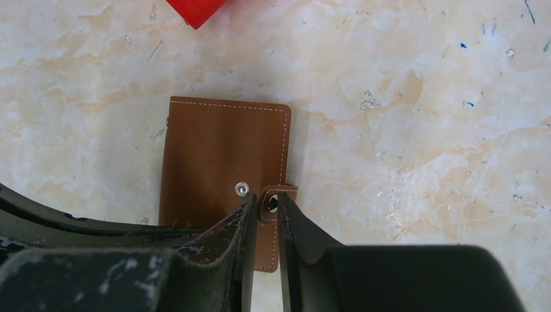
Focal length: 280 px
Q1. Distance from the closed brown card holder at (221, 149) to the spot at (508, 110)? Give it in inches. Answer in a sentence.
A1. The direct distance between the spot at (508, 110) and the closed brown card holder at (221, 149) works out to 6.7 in.

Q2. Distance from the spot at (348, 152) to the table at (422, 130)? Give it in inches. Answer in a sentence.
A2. The direct distance between the table at (422, 130) and the spot at (348, 152) works out to 1.8 in.

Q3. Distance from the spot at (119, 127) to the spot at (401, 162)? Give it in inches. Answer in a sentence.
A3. The direct distance between the spot at (401, 162) and the spot at (119, 127) works out to 7.5 in.

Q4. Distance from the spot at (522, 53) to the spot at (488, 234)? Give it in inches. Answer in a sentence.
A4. The direct distance between the spot at (488, 234) and the spot at (522, 53) works out to 4.2 in.

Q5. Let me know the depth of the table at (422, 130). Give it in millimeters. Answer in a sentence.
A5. The table at (422, 130) lies at roughly 169 mm from the camera.

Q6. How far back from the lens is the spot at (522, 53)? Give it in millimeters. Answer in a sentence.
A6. The range from the camera to the spot at (522, 53) is 159 mm.

